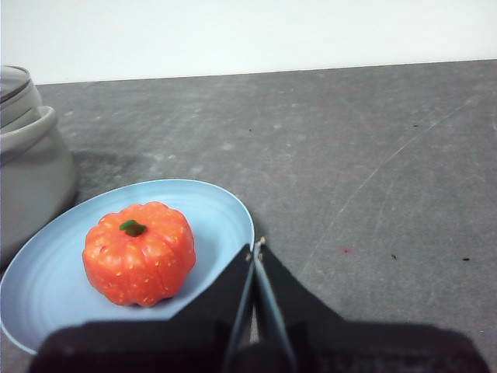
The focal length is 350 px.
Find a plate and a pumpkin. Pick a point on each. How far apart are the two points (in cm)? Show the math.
Plate: pixel (47, 284), depth ≈ 29.1 cm
Pumpkin: pixel (140, 253), depth ≈ 24.0 cm
Difference in the image plane ≈ 9.9 cm
Depth difference = 29.1 - 24.0 = 5.1 cm
Total distance = √(difference in the image plane² + depth difference²) = √(9.9² + 5.1²) = 11.1 cm
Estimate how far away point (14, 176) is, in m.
0.29
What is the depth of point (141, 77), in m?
0.82
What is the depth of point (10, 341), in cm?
25.7
